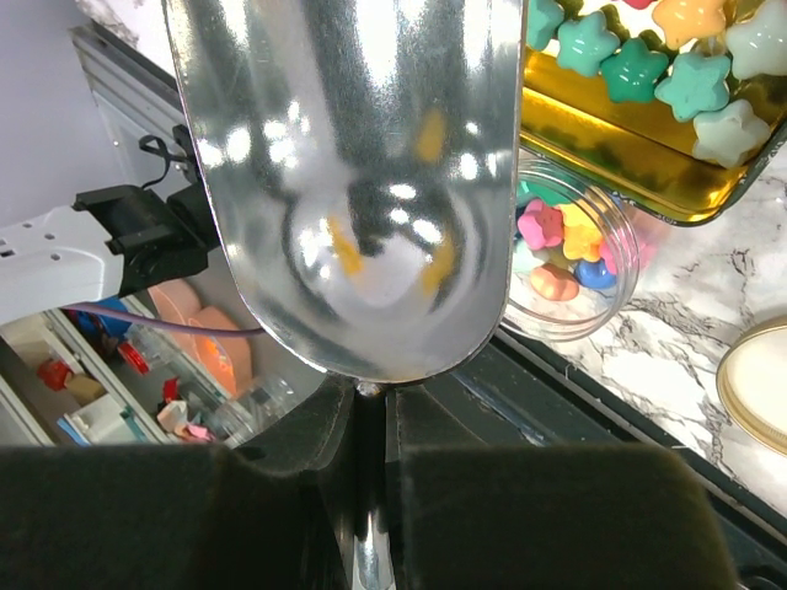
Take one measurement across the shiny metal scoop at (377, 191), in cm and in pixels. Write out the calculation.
Actual size ~ 5.6 cm
Edge pixels: (209, 191), (513, 191)
Size in pixels = 513 - 209 = 304 px
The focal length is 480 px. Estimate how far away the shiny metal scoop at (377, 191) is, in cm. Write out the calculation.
Depth = focal length * actual size / size in pixels = 480 * 5.6 / 304 = 8.8 cm
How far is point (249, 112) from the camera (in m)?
0.084
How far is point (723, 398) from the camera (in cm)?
24.0
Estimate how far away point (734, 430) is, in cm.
26.0
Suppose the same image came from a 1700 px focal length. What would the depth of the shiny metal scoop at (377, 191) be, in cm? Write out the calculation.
Depth = focal length * actual size / size in pixels = 1700 * 5.6 / 304 = 31.3 cm
